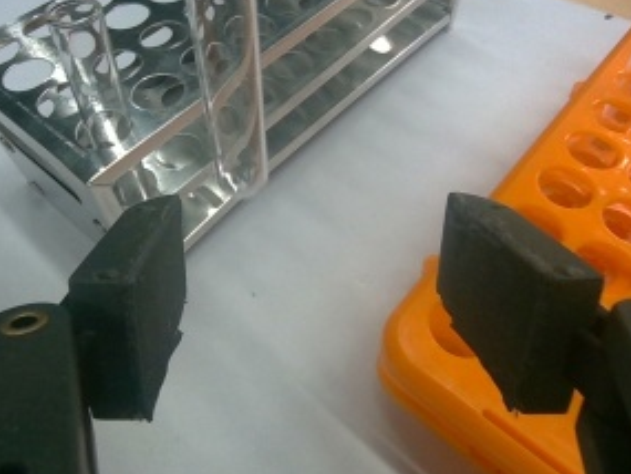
Q: distance between the spot at column 98, row 60 and the metal rack at pixel column 176, row 91?
(1) 3.4 cm
(2) 1.6 cm
Answer: (1)
Let me know the depth of the metal rack at pixel column 176, row 91.
(1) 16.4 cm
(2) 73.7 cm
(3) 34.8 cm
Answer: (1)
the spot at column 539, row 58 vs the spot at column 342, row 377, which is further away
(1) the spot at column 342, row 377
(2) the spot at column 539, row 58
Answer: (2)
Give me the depth of the spot at column 127, row 202.
(1) 16.5 cm
(2) 8.3 cm
Answer: (1)
Estimate the distance from the camera to the spot at column 207, row 408.
(1) 17.4 cm
(2) 9.3 cm
Answer: (1)
Which of the two, the spot at column 430, row 5 or the spot at column 98, row 60, is further from the camera?
(1) the spot at column 98, row 60
(2) the spot at column 430, row 5
Answer: (2)
depth from camera for the spot at column 430, row 40
(1) 64.0 cm
(2) 29.8 cm
Answer: (2)
What's the as-the-crow-flies distance from the spot at column 127, row 202 to the spot at column 342, row 377?
(1) 18.1 cm
(2) 10.2 cm
Answer: (2)
